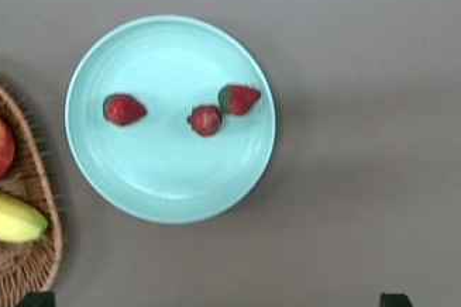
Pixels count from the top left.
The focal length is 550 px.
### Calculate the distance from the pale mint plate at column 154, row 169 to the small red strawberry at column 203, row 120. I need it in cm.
8.4

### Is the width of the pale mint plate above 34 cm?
No.

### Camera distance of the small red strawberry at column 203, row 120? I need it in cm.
49.7

